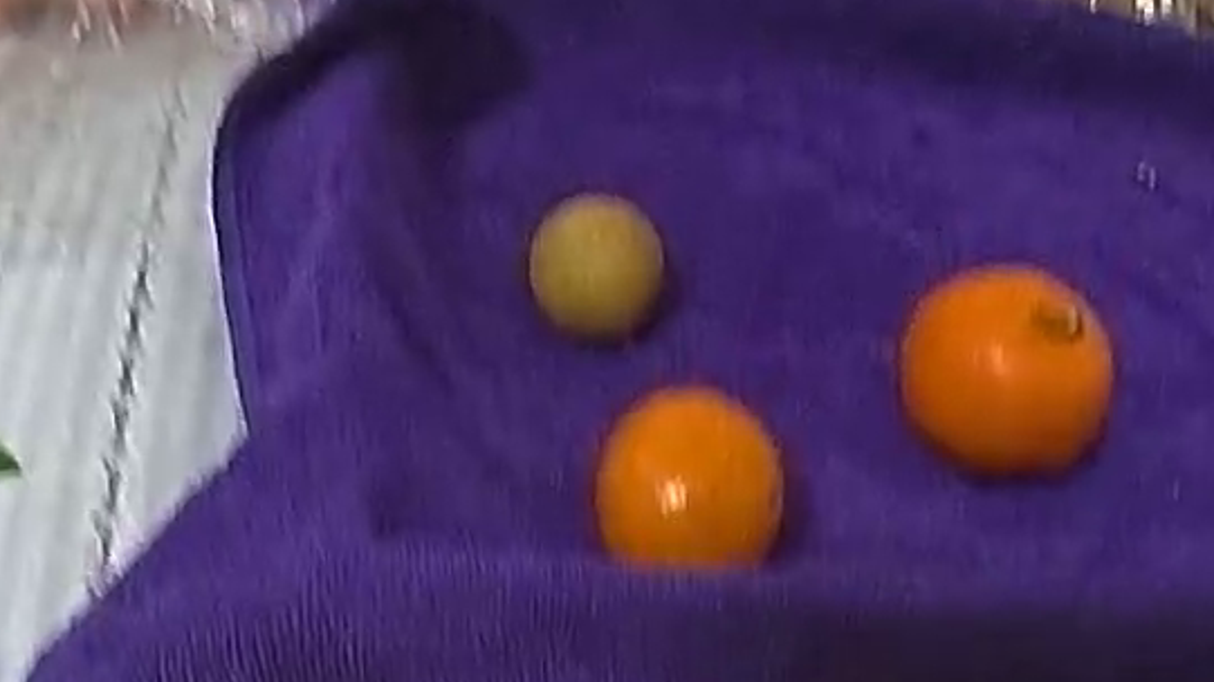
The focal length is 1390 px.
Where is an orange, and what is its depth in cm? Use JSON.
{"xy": [1001, 369], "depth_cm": 25.6}
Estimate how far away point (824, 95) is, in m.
0.357
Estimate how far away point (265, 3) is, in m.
0.269
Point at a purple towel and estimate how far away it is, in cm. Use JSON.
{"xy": [378, 622], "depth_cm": 18.4}
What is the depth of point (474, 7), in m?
0.294
